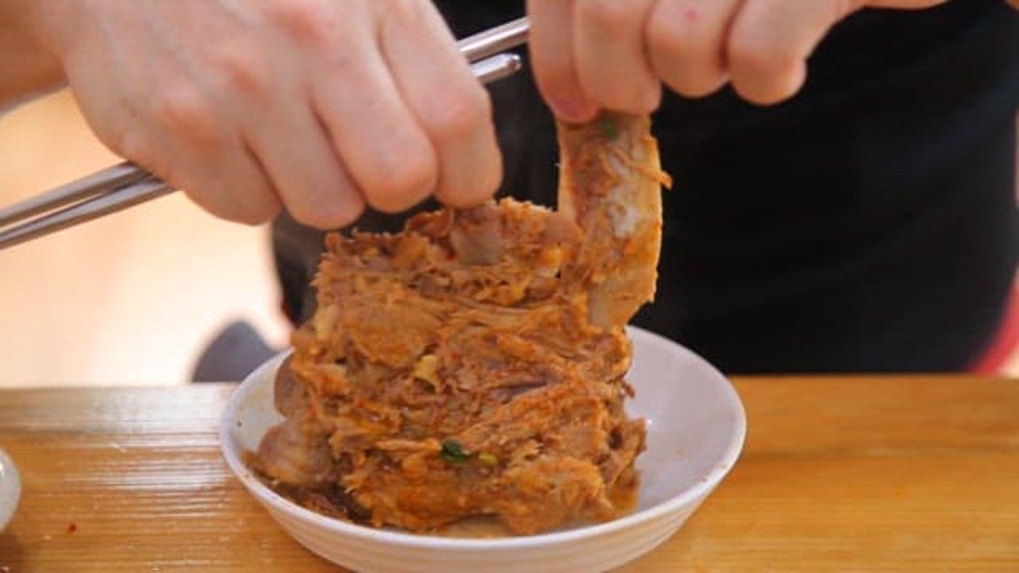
How long would a straight line from the bowl rim near [491, 541] to the shredded meat near [480, 354] be?
6.6 cm.

Measure the surface at [422, 344] to the surface at [308, 398], straight line.
3.8 cm.

please estimate depth for the shredded meat near [480, 354]
57.0 cm.

Estimate depth: the bowl rim near [491, 541].
52.9 cm.

